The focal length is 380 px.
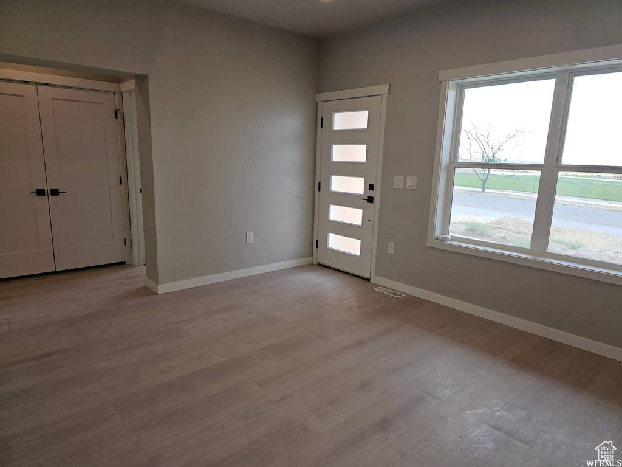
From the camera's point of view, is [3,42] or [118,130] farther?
[118,130]

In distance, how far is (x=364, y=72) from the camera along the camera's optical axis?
4.20 m

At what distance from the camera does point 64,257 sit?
174 inches

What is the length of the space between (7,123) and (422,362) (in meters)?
4.57

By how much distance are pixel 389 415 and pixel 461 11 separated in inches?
132

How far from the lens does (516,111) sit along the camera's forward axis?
3242mm

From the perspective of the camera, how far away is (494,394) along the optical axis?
7.68 ft

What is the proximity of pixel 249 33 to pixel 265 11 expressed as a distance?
404 mm

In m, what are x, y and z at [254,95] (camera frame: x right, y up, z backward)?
(-0.63, 1.55, -4.23)

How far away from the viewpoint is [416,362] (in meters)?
2.69

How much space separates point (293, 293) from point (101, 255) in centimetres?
253

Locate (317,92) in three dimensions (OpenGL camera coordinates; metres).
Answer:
(0.08, 1.80, -4.79)

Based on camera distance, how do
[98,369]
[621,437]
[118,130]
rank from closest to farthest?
[621,437] → [98,369] → [118,130]

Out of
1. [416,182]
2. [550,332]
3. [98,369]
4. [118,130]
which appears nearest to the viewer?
[98,369]

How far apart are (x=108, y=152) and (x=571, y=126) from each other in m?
4.76

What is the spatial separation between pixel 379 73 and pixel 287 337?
2.90 metres

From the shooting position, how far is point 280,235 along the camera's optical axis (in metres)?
4.75

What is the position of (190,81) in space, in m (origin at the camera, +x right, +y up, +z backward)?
(-1.19, 1.50, -3.73)

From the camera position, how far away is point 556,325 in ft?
10.00

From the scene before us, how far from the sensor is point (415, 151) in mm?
3836

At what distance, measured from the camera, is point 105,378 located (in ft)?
7.84

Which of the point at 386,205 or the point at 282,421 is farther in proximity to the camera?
the point at 386,205

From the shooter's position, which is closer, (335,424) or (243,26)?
(335,424)
